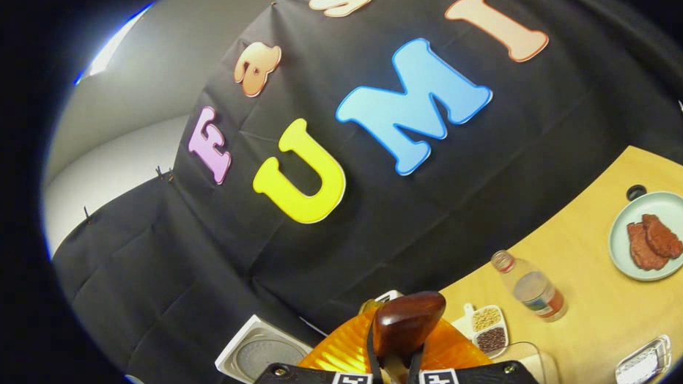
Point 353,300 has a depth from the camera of 850 millimetres.
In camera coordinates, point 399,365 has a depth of 77 millimetres.
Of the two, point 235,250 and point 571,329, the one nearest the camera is point 571,329.
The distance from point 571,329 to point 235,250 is 1161 millimetres.
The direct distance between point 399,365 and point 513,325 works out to 446 millimetres.
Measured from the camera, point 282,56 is 686 millimetres away.
